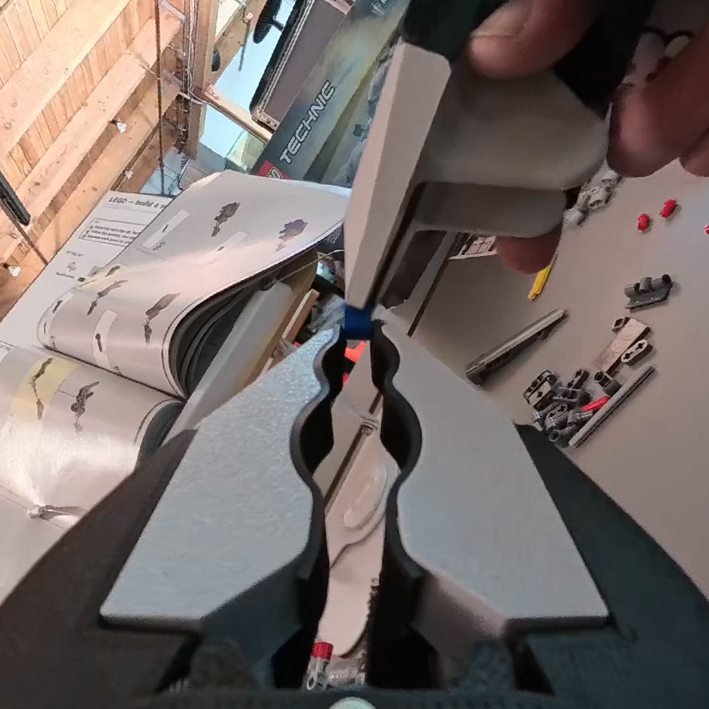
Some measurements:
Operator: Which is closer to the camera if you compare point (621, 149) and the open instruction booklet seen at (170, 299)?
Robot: point (621, 149)
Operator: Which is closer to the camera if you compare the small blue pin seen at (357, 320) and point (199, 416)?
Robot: the small blue pin seen at (357, 320)
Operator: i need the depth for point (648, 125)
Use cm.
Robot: 15 centimetres
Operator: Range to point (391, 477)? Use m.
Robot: 0.42 metres
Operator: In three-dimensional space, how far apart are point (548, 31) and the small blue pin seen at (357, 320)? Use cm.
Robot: 8 centimetres
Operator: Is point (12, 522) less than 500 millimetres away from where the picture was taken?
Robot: yes
